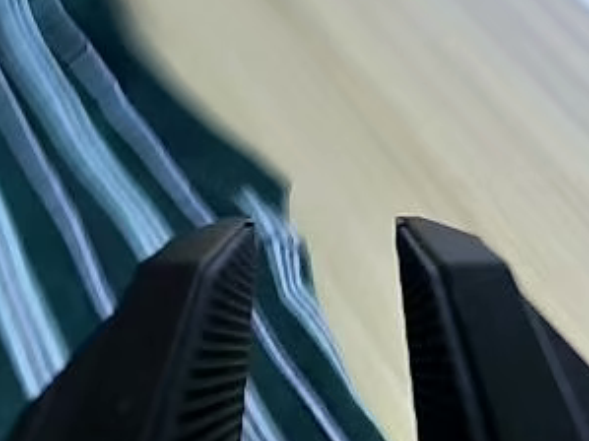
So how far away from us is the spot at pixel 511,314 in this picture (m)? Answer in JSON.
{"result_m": 0.068}

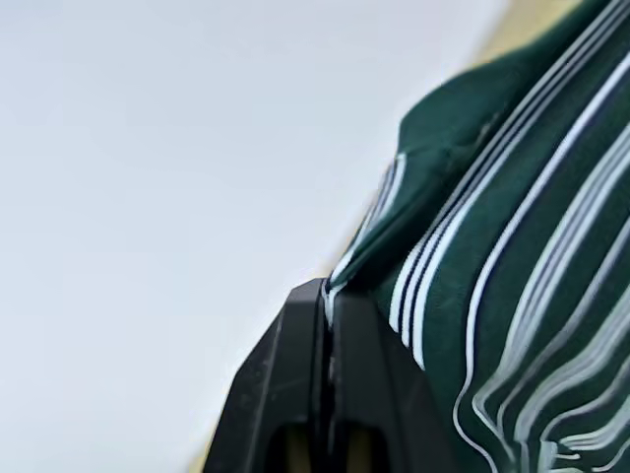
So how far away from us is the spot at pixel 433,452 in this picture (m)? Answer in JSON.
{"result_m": 0.051}

